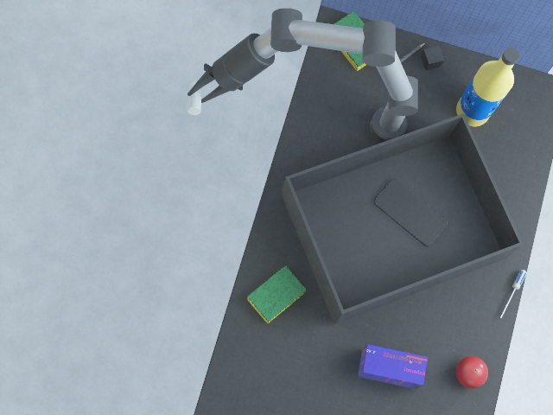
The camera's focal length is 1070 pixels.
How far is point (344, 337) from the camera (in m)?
2.210
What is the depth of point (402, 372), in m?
2.129
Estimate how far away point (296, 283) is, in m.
2.206
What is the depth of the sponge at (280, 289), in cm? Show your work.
Physical size ≈ 10.5 cm
Edges: (256, 310), (295, 278)
Size in the image = sqrt((295 - 256)^2 + (310 - 278)^2) = 50 px
Depth = focal length * physical size / size in the image = 1070 * 10.5 / 50 = 224.7 cm
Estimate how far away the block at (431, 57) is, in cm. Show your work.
Physical size ≈ 4.5 cm
Edges: (422, 61), (442, 54)
Size in the image = sqrt((442 - 422)^2 + (61 - 54)^2) = 21 px
Depth = focal length * physical size / size in the image = 1070 * 4.5 / 21 = 229.3 cm
